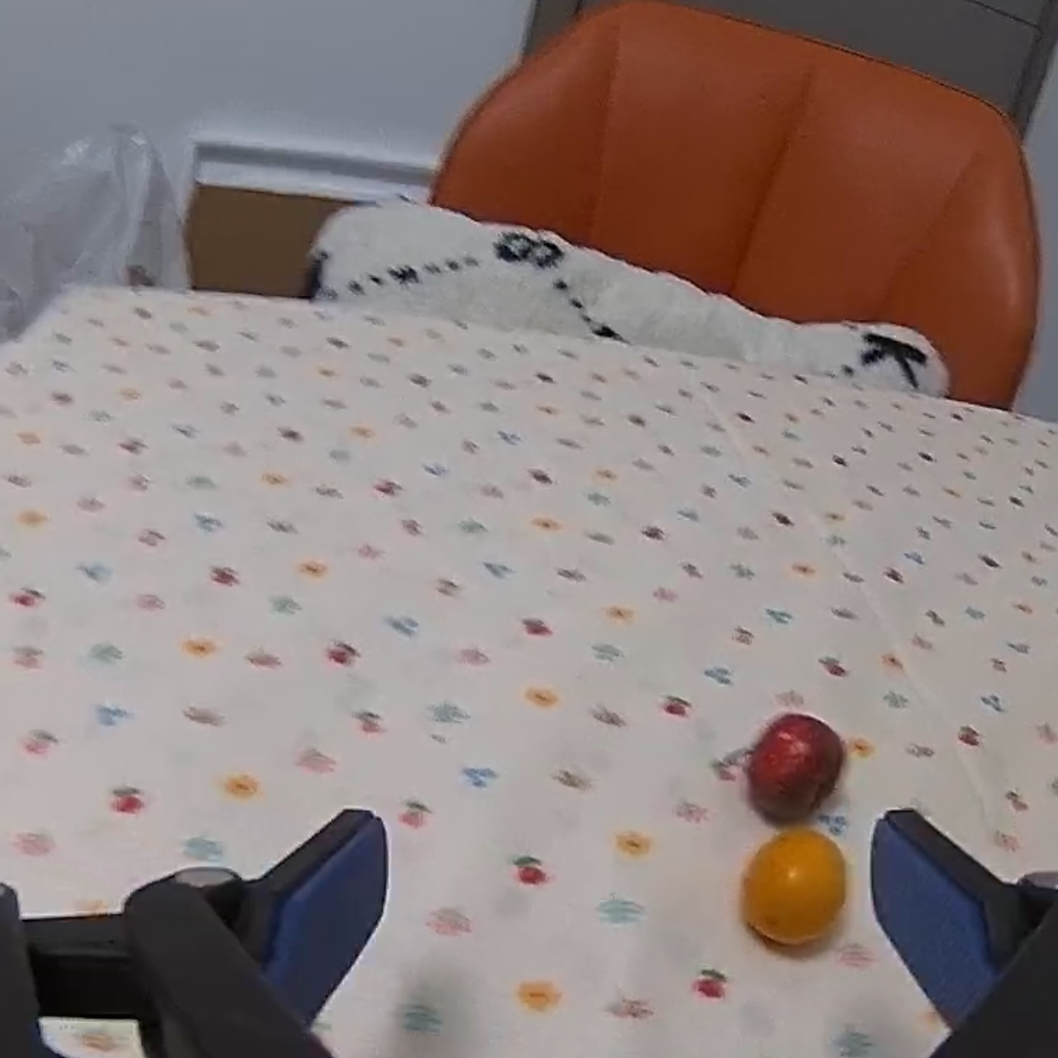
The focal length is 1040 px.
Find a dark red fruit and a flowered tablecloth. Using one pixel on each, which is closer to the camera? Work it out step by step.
Dark red fruit: pixel (794, 762), depth ≈ 24.5 cm
Flowered tablecloth: pixel (394, 569), depth ≈ 30.1 cm
Compare the depths: 24.5 < 30.1
Answer: dark red fruit
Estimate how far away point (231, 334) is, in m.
0.408
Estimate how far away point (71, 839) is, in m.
0.193
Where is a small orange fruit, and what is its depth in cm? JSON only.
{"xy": [794, 885], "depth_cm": 21.2}
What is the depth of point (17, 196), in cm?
121.1
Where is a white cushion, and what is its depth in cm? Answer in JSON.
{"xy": [631, 298], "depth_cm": 74.0}
